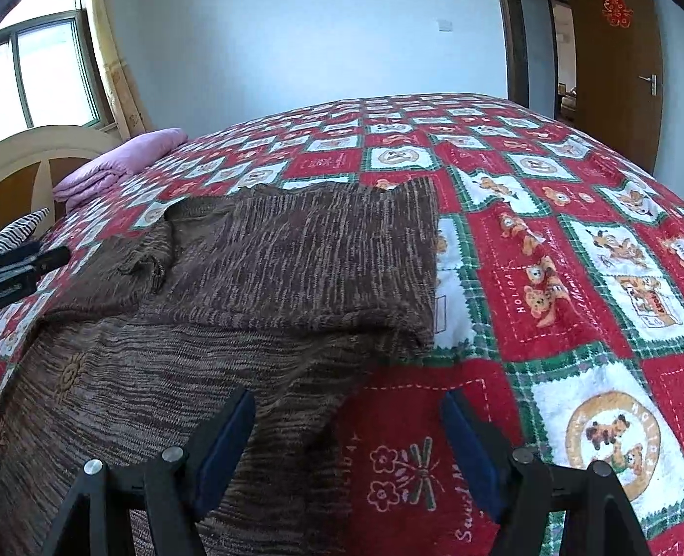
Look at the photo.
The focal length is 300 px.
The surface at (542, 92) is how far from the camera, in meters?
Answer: 2.704 meters.
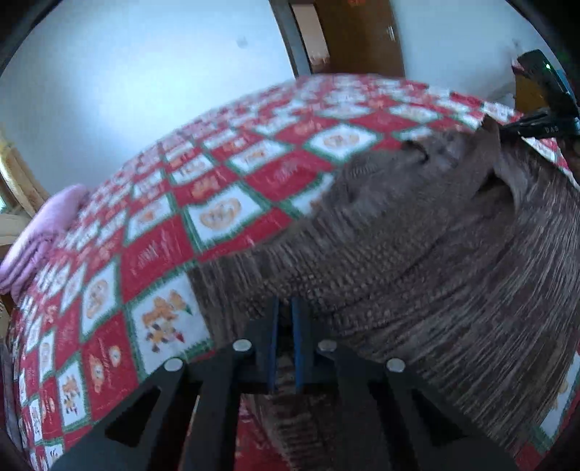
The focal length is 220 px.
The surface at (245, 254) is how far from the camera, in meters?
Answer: 0.174 meters.
